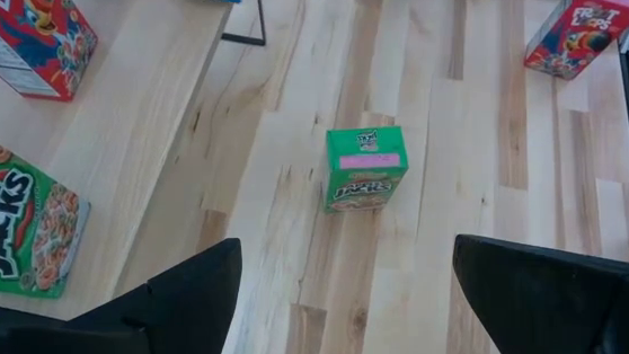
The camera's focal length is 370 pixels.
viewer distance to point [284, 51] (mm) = 535
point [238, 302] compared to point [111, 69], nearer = point [111, 69]
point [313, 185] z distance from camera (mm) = 450
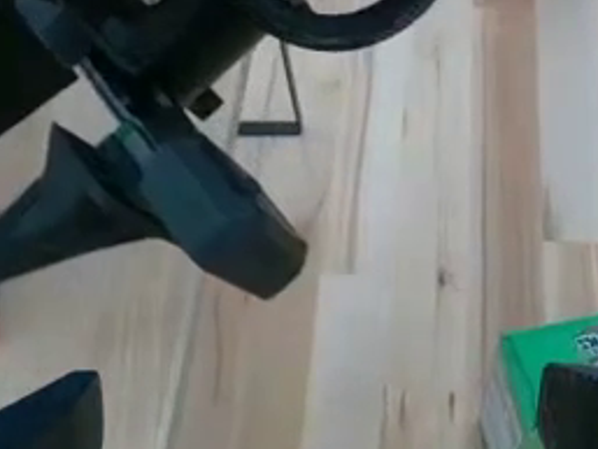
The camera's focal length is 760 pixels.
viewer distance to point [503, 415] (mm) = 329
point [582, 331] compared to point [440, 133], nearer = point [582, 331]
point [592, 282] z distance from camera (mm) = 446
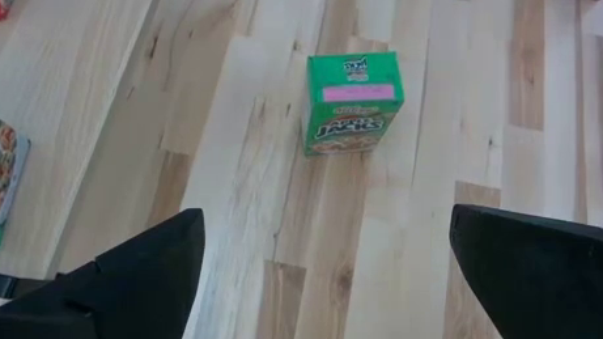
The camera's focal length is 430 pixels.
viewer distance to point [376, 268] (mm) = 406
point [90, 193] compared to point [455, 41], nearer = point [90, 193]
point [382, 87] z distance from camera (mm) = 325
